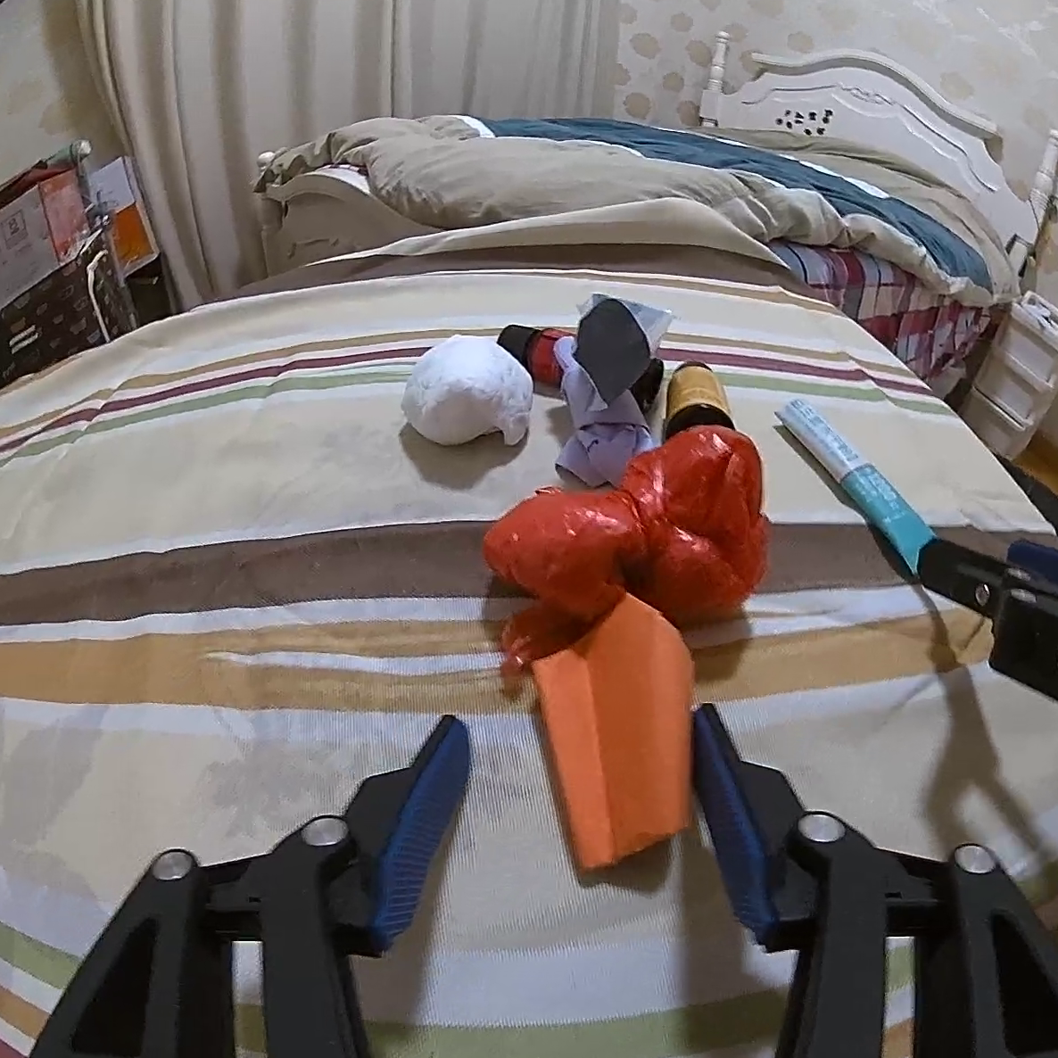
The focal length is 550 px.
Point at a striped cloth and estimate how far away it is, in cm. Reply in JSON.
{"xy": [185, 588], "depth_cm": 14.3}
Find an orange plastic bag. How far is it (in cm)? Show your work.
Position in the image: (681, 535)
Edge pixels: (500, 577), (761, 507)
Apparent size = sqrt((761 - 500)^2 + (577 - 507)^2) = 270 px
Physical size ≈ 6.7 cm
Depth = focal length * physical size / apparent size = 550 * 6.7 / 270 = 13.6 cm
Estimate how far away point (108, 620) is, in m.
0.132
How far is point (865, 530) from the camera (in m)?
0.180
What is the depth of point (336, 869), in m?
0.070
